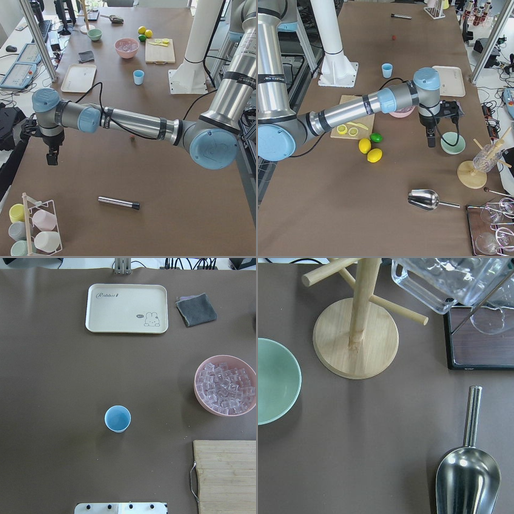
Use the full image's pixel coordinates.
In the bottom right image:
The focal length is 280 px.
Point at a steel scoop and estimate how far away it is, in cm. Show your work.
Location: (469, 497)
Endpoints: (440, 460), (498, 468)
Span in pixels = sqrt((498 - 440)^2 + (468 - 460)^2) = 59 px
Actual span ≈ 8.5 cm
Distance from the camera = focal length * actual span / span in pixels = 280 * 8.5 / 59 = 40.3 cm
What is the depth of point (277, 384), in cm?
45.7
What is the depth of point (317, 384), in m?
0.476
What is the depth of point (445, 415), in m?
0.477
